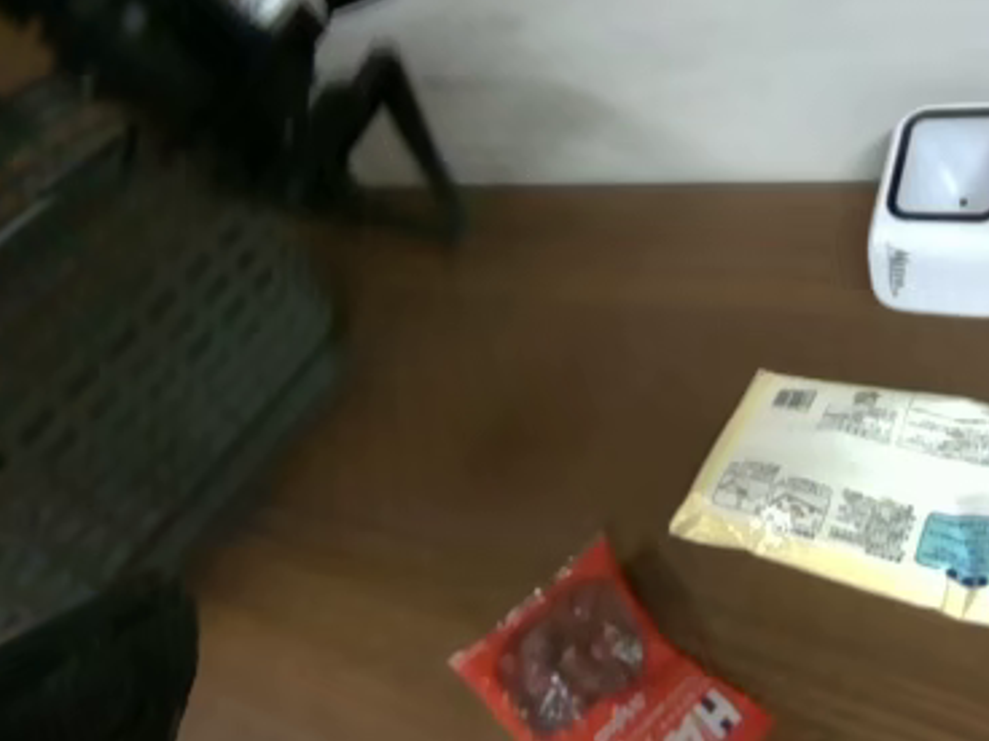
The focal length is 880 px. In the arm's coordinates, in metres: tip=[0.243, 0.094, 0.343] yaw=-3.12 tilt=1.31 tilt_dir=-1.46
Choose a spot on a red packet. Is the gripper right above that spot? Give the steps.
Red packet: pixel (611, 707)
Going straight down, the gripper lands: below the image
Error right in the image ≈ -0.114 m
Error up in the image ≈ 0.143 m
Image right, in the arm's axes = (cos(yaw), sin(yaw)) = (cos(-3.12), sin(-3.12)) = (-1.000, -0.022)
Image up, in the arm's axes = (-sin(yaw), cos(yaw)) = (0.022, -1.000)
Move = error right * image right + error up * image up = -0.114 * (-1.000, -0.022) + 0.143 * (0.022, -1.000) = (0.117, -0.140) m
Target = tip + move = (0.243, 0.094) + (0.117, -0.140) = (0.360, -0.046) m
Length of the move = sqrt(0.117^2 + (-0.140)^2) = 0.182 m
Lined up (within 0.02 m)? 0.182 >= 0.02, so no
